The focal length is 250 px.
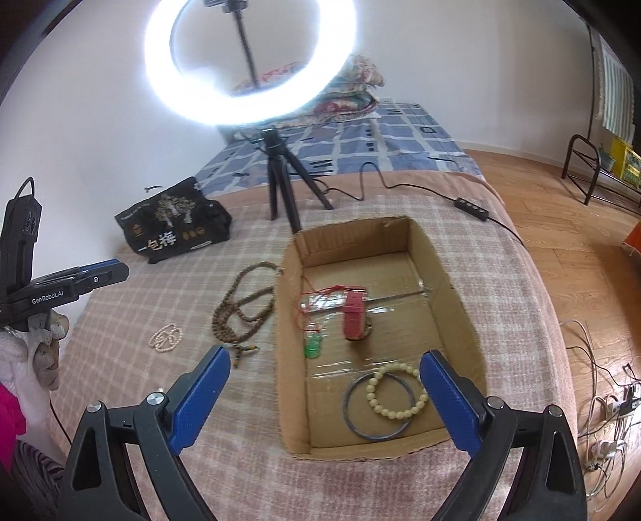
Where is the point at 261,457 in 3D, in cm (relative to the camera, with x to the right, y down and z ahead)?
(-6.3, 18.4, 19.9)

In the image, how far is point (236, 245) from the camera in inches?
17.08

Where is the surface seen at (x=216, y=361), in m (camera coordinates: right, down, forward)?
(-0.046, 0.036, 0.096)

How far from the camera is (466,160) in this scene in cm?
54.4

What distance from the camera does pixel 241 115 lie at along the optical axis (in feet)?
0.84

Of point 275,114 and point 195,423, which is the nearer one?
point 195,423

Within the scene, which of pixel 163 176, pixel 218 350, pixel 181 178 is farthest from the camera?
pixel 181 178

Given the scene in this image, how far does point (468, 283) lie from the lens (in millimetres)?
285

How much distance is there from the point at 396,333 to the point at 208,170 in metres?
0.95

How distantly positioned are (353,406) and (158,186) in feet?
2.91

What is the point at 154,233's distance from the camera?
1.360ft

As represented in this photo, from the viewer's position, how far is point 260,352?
0.28 m

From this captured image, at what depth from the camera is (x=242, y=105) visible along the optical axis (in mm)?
245

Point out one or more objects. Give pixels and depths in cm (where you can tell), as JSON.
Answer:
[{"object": "red-strapped watch", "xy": [355, 317], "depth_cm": 23.0}, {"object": "cream bead bracelet", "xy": [397, 391]}, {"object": "cardboard box", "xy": [461, 321], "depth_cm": 20.5}, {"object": "dark bangle", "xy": [361, 425]}, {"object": "ring light", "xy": [248, 60]}, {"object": "green pendant", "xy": [313, 347], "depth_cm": 27.0}]

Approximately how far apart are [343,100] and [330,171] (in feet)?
1.87

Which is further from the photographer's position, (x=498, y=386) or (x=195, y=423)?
(x=498, y=386)

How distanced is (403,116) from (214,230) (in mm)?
1016

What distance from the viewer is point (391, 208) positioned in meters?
0.42
